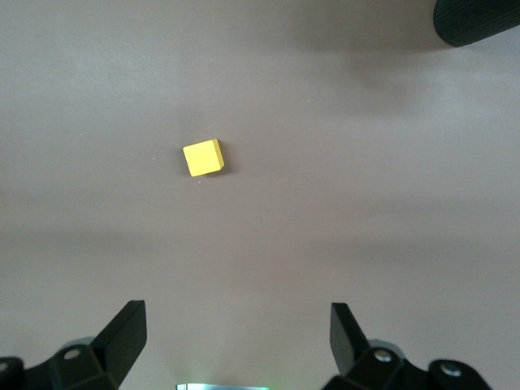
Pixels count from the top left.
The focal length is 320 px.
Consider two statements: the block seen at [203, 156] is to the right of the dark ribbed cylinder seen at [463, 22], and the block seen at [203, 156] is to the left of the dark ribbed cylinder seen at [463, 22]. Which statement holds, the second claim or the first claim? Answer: the second claim
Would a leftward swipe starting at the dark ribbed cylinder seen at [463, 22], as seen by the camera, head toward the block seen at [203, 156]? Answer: yes
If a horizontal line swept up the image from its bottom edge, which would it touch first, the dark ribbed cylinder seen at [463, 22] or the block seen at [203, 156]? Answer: the block
